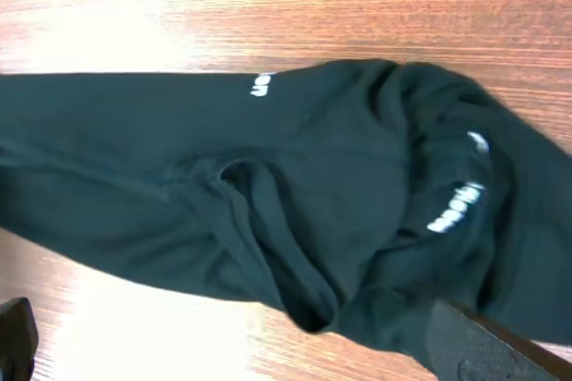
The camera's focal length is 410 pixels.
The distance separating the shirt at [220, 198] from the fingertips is 23 centimeters.
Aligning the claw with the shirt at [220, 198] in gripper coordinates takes 2 centimeters left and 8 centimeters down.
